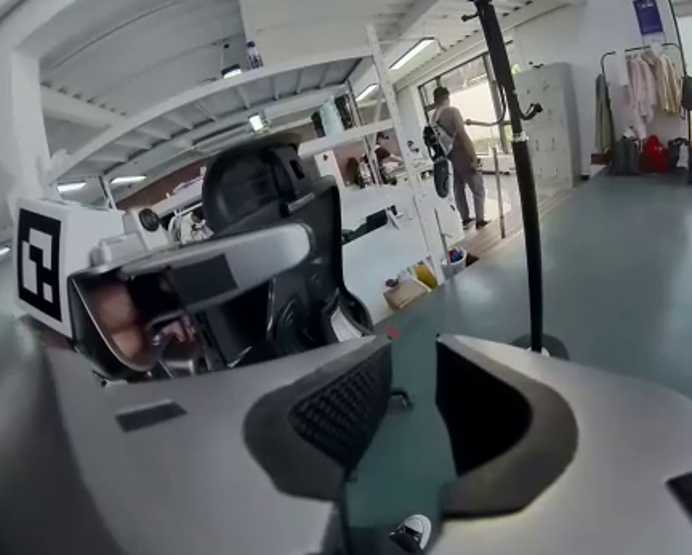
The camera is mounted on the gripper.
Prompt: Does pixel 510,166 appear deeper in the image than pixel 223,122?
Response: yes

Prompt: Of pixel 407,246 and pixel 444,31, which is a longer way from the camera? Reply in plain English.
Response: Pixel 444,31 is more distant.

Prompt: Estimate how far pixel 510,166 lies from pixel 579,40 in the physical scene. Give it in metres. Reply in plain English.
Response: My estimate is 2.54 meters.

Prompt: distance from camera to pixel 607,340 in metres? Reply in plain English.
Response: Depth: 0.72 meters.

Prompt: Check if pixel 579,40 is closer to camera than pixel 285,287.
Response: no

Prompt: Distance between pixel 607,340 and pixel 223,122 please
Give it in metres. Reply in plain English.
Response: It comes to 2.71 meters.

